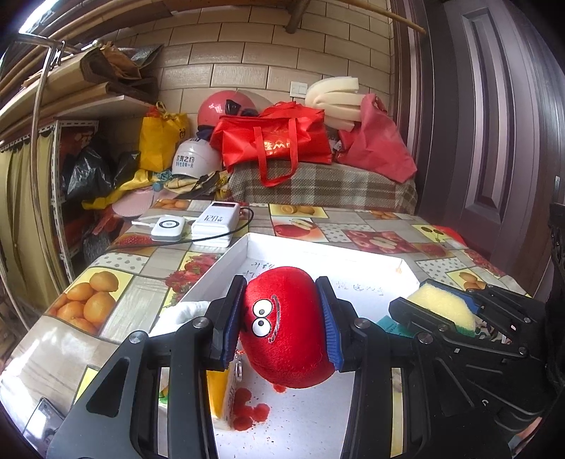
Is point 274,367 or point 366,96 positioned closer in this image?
point 274,367

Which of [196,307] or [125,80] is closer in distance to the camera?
[196,307]

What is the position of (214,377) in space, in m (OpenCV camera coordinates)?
(-0.043, 0.097, 0.116)

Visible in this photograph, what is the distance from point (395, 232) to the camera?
0.517m

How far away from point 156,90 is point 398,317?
121.8 cm

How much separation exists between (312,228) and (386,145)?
0.484 metres

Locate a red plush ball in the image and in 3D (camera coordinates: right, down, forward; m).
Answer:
(288,335), at (0.004, 0.044, 0.083)

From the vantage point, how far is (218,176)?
788mm

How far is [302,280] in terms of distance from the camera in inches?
4.06

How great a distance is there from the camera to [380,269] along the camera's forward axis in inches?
11.69

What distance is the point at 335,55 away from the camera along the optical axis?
32.90 inches

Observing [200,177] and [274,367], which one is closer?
[274,367]

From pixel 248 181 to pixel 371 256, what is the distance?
0.524m

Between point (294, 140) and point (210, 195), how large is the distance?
35.5 cm

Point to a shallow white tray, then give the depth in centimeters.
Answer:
(328, 256), 30.9 centimeters

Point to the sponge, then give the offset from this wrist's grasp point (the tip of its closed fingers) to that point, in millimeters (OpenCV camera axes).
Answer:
(441, 305), offset (114, 18, -16)

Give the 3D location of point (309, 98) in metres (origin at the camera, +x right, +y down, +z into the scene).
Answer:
(0.118, -0.512, 0.725)

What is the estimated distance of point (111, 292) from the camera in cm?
20.1

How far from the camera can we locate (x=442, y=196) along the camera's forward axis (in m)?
0.768

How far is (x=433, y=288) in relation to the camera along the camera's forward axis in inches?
4.79
